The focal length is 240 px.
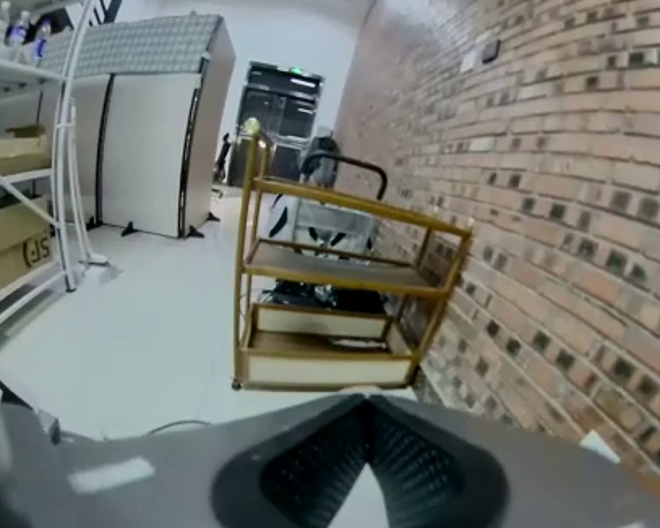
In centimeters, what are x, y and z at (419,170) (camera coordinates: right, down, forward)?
(44.2, -48.3, 116.1)

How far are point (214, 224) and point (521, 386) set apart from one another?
9.319 ft

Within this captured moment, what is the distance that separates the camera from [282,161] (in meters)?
5.443

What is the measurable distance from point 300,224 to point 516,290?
3.894 ft

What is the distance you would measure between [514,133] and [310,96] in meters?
5.654

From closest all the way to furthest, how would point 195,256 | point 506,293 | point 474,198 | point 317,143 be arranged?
point 506,293 → point 474,198 → point 195,256 → point 317,143

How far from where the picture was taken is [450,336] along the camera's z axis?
30.13 inches

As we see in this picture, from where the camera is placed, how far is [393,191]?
56.82 inches

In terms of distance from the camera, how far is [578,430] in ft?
0.921

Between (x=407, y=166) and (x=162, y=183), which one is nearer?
(x=407, y=166)

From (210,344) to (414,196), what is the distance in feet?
3.802

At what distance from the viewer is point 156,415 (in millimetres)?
601

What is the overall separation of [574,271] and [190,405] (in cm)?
110.7

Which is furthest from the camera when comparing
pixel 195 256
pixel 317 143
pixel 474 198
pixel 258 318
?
pixel 317 143

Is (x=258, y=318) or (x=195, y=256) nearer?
(x=258, y=318)

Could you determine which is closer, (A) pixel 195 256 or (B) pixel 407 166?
(B) pixel 407 166

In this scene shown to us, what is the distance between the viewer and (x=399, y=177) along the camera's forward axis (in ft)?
4.535

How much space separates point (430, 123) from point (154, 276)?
5.751 feet

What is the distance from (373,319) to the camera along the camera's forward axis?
107.5 cm

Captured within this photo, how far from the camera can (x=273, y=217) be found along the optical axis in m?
1.496

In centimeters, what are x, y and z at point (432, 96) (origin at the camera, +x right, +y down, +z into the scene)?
(51.5, -91.3, 111.0)

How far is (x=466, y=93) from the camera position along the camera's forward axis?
0.820 meters

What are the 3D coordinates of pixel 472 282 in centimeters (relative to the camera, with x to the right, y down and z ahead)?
(45.3, 5.6, 69.9)
